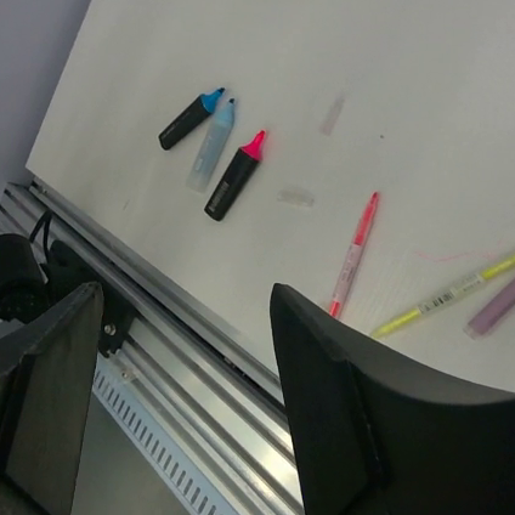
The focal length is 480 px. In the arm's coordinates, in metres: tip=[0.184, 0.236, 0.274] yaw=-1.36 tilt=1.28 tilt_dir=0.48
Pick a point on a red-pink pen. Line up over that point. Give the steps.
Red-pink pen: pixel (362, 231)
Where the gripper would land: (436, 342)
Error right in the picture ≈ -0.040 m
Error up in the picture ≈ 0.088 m
Picture right, in the arm's axes = (cos(yaw), sin(yaw)) = (cos(-1.36), sin(-1.36)) = (0.209, -0.978)
Picture up, in the arm's axes = (-sin(yaw), cos(yaw)) = (0.978, 0.209)
Move = error right × picture right + error up × picture up = -0.040 × (0.209, -0.978) + 0.088 × (0.978, 0.209) = (0.078, 0.058) m
Goal = tip + move = (0.184, 0.236) + (0.078, 0.058) = (0.262, 0.294) m
Length of the move = √(0.078² + 0.058²) = 0.097 m
Already lined up (within 0.02 m)? 0.097 ≥ 0.02, so no
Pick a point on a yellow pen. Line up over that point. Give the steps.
Yellow pen: pixel (473, 282)
Where the gripper would land: (436, 342)
Error right in the picture ≈ 0.031 m
Error up in the picture ≈ 0.037 m
Picture right, in the arm's axes = (cos(yaw), sin(yaw)) = (cos(-1.36), sin(-1.36)) = (0.209, -0.978)
Picture up, in the arm's axes = (-sin(yaw), cos(yaw)) = (0.978, 0.209)
Move = error right × picture right + error up × picture up = 0.031 × (0.209, -0.978) + 0.037 × (0.978, 0.209) = (0.043, -0.023) m
Goal = tip + move = (0.184, 0.236) + (0.043, -0.023) = (0.227, 0.213) m
Length of the move = √(0.043² + (-0.023)²) = 0.049 m
Already lined up (within 0.02 m)? 0.049 ≥ 0.02, so no
